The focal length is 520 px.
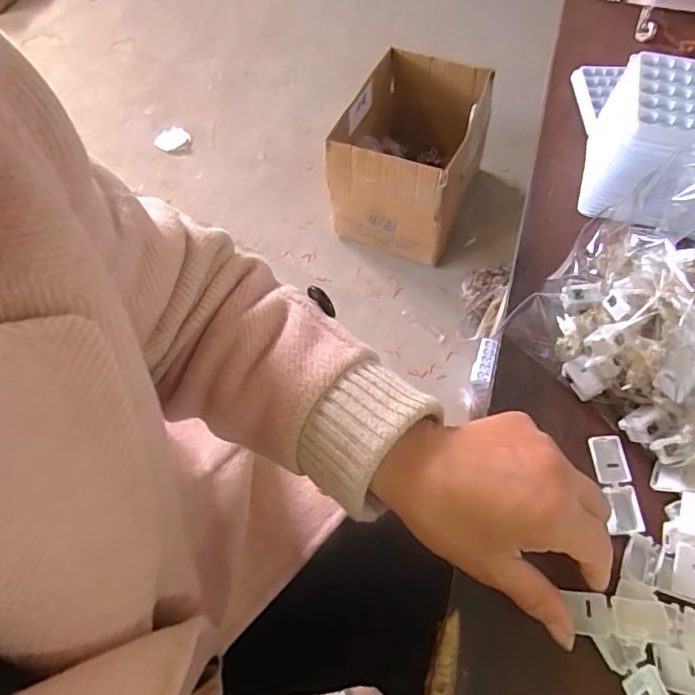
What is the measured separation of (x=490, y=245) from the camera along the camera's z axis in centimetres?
125.2

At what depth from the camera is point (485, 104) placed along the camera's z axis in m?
1.178

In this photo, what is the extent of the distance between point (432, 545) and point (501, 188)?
1.228 m

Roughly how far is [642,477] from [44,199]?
13.97 inches

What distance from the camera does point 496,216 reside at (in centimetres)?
129.1

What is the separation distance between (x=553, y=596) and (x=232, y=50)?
1.860 meters

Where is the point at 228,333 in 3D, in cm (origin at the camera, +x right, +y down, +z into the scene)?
(-6.9, -1.2, 32.1)

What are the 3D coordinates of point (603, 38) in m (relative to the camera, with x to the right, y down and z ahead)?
(0.302, -0.363, 0.543)

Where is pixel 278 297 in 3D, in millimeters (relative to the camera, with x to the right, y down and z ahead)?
(-42, -36, 340)

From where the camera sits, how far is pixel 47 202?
0.664ft

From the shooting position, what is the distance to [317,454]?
11.69 inches

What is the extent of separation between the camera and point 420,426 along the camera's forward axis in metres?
0.291

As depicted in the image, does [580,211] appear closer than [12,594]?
No

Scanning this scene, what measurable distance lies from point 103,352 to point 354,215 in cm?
104.5

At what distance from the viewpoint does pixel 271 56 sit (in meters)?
1.650

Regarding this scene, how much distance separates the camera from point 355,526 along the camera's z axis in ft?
2.038

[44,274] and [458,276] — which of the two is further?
[458,276]

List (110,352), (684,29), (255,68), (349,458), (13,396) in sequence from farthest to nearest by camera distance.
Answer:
(255,68), (684,29), (349,458), (110,352), (13,396)

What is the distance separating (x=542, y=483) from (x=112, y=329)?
0.670 ft

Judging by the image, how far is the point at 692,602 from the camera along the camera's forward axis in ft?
0.974

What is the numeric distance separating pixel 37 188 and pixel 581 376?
32.5 cm

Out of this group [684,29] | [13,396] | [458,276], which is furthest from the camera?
[458,276]

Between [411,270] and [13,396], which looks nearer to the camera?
[13,396]
